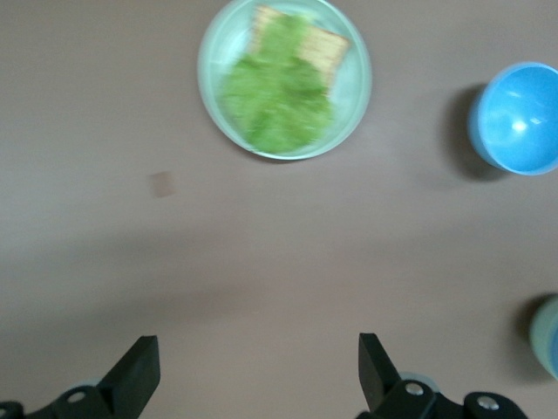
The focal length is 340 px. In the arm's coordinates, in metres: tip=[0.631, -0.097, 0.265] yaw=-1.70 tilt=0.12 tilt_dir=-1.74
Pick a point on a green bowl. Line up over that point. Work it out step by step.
Green bowl: pixel (225, 41)
Going straight down, the gripper lands at: (249, 242)
Offset right in the picture: about -0.022 m
Offset up in the picture: about 0.243 m
Picture right, in the arm's axes = (cos(yaw), sin(yaw)) = (cos(-1.70), sin(-1.70)) = (-0.129, -0.992)
Picture up, in the arm's axes = (-sin(yaw), cos(yaw)) = (0.992, -0.129)
Move = offset right * picture right + offset up * picture up = -0.022 * (-0.129, -0.992) + 0.243 * (0.992, -0.129) = (0.244, -0.010) m
New position = tip + move = (0.631, -0.097) + (0.244, -0.010) = (0.875, -0.107) m
Length of the move = sqrt(0.244^2 + (-0.010)^2) = 0.244 m
Already lined up (within 0.02 m)? 0.244 >= 0.02, so no
